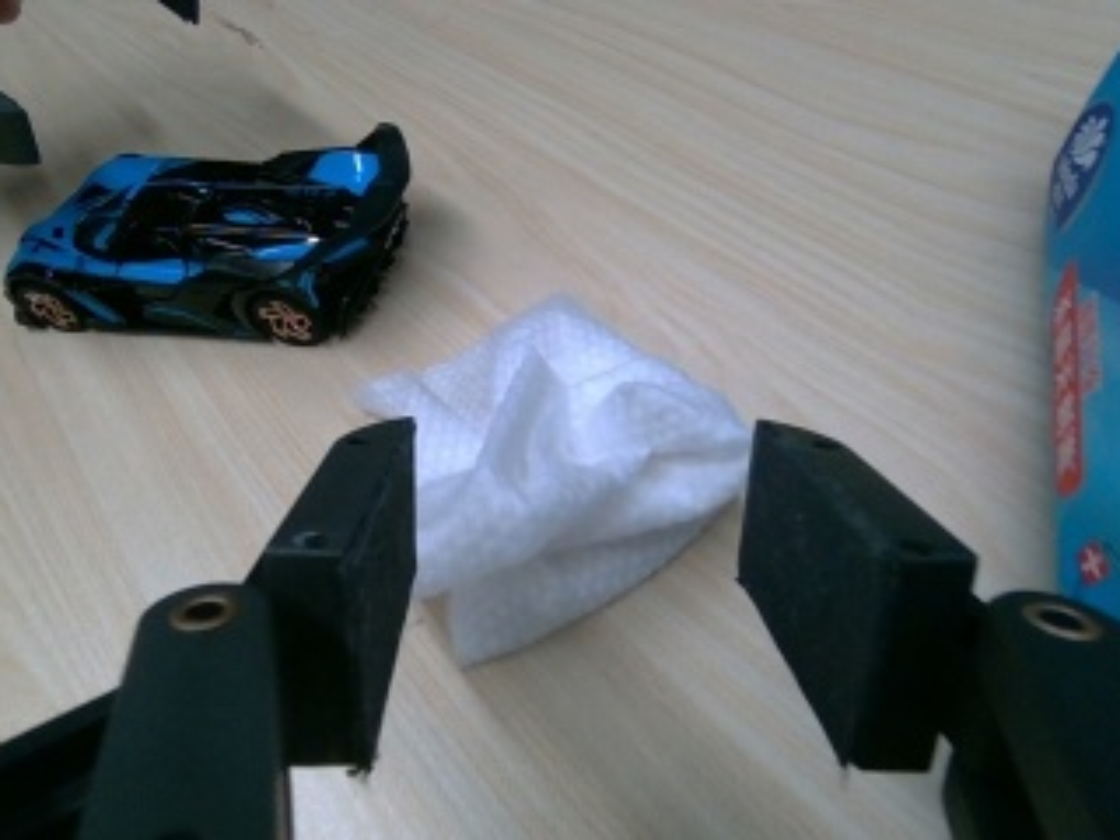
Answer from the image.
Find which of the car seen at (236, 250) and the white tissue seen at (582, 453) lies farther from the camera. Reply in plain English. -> The car, it's more distant.
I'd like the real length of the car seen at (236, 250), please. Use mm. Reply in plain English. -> I make the car seen at (236, 250) about 127 mm.
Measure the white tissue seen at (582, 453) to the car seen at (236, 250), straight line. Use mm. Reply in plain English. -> Straight line: 131 mm.
